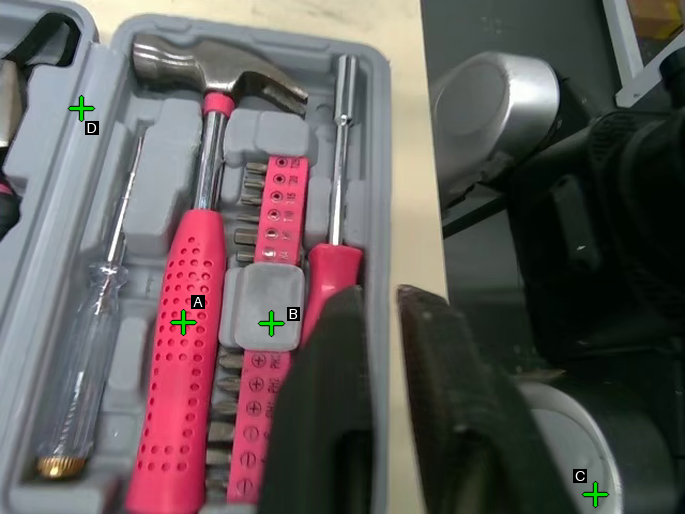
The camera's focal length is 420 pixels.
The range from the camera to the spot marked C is 21 centimeters.
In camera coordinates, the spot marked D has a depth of 17 centimeters.
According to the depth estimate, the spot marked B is 15 centimeters from the camera.
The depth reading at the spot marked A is 14 centimeters.
